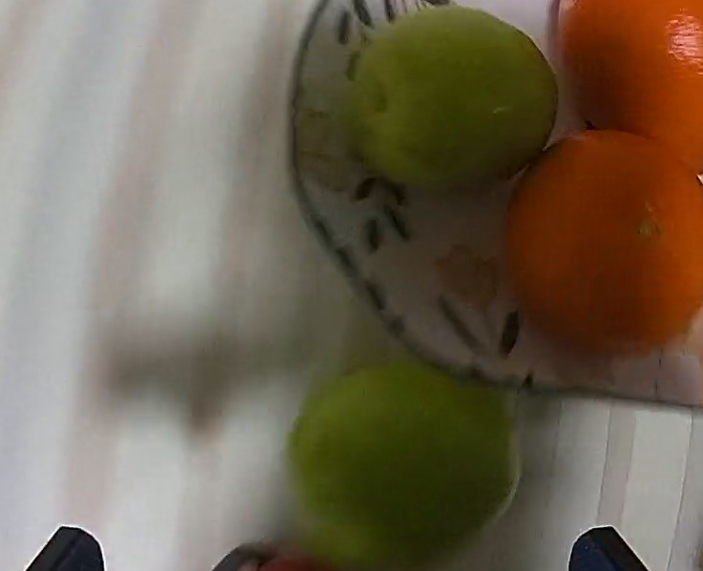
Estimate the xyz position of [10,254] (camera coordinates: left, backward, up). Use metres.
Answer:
(0.105, -0.161, 0.012)

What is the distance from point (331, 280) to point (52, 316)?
0.276 feet

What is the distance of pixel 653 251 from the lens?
0.397ft

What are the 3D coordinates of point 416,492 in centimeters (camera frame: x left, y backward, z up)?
(-1.5, -12.7, -4.7)

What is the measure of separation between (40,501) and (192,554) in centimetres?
5.0

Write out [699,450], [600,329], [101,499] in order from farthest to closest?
[699,450] → [101,499] → [600,329]

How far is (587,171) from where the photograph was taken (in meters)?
0.14

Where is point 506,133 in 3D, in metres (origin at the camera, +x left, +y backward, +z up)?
(-0.035, -0.127, 0.035)

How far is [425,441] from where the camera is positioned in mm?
131

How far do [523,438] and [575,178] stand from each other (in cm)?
8.0

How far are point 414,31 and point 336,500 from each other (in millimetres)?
112

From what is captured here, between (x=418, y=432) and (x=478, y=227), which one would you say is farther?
(x=478, y=227)

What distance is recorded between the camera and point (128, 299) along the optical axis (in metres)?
0.16

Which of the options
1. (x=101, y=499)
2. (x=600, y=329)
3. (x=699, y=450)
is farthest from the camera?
(x=699, y=450)

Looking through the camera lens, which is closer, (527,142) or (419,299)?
(527,142)

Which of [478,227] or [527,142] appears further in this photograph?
[478,227]

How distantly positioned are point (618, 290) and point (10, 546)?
0.18 m

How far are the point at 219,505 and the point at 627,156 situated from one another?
5.72 inches

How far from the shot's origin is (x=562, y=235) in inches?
5.27

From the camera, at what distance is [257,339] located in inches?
6.49

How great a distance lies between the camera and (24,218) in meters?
0.16

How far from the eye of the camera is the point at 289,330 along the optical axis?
166mm

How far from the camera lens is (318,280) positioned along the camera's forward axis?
16.9 cm
